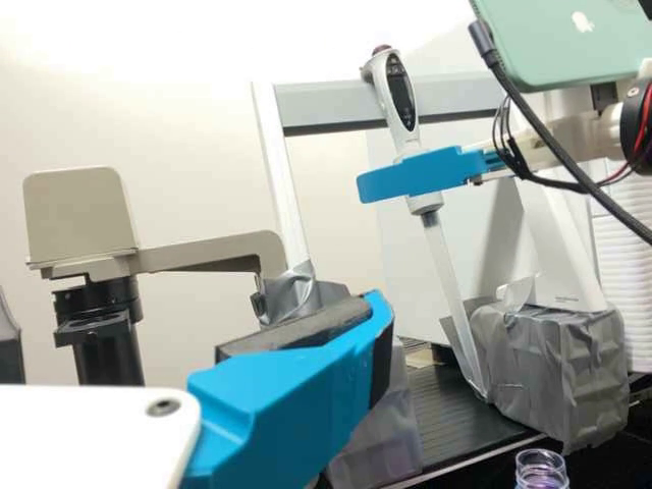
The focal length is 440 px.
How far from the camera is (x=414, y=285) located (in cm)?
68.9

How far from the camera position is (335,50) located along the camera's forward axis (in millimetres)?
1264

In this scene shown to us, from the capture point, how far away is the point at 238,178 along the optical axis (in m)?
1.187

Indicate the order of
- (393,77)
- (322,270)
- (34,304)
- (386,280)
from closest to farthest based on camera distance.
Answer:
(393,77) → (386,280) → (34,304) → (322,270)

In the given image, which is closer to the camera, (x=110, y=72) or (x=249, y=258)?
(x=249, y=258)

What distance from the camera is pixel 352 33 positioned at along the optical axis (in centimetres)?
127.8

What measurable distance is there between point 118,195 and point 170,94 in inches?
36.10

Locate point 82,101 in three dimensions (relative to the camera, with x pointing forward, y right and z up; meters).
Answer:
(1.101, -0.597, 0.352)

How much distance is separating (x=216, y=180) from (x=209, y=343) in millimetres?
422

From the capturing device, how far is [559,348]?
408 millimetres

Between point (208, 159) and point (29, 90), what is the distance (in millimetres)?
436

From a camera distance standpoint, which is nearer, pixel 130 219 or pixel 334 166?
pixel 130 219

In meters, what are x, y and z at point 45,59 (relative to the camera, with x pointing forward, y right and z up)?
(1.085, -0.678, 0.448)

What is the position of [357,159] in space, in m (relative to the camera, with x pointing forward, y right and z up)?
(1.286, 0.089, 0.247)

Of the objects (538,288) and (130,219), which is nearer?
(130,219)

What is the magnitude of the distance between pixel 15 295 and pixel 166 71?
64.4 centimetres

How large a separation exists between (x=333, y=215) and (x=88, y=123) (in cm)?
65.7

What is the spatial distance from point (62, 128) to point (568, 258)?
3.697 feet

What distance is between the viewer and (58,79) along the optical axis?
109.0 cm

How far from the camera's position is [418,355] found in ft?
2.527

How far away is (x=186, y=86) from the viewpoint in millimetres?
1166

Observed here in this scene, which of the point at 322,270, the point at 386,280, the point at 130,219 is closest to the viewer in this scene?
the point at 130,219

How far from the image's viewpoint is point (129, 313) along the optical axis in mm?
345
